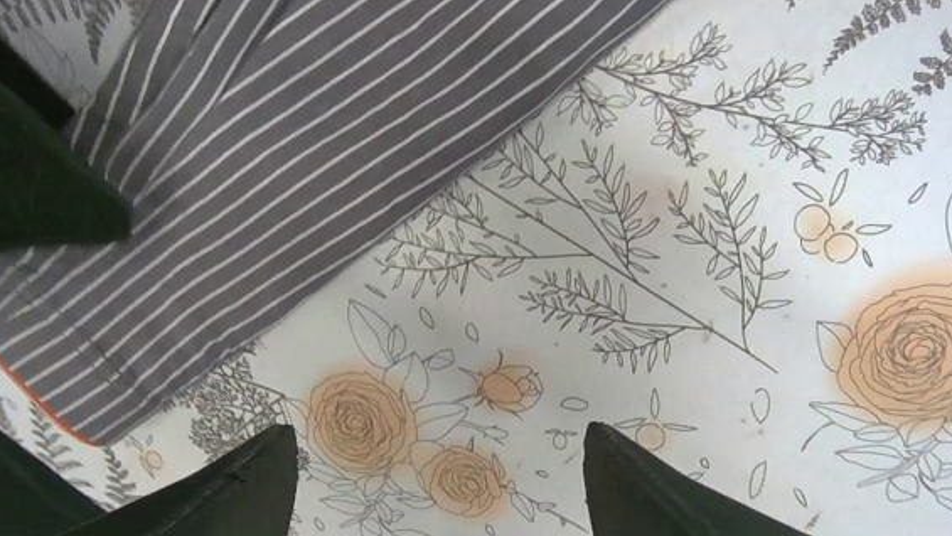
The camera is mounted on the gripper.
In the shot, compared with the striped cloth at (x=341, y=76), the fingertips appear lower.
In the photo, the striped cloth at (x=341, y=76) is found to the left of the gripper.
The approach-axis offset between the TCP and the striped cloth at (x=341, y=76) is 9.7 cm.
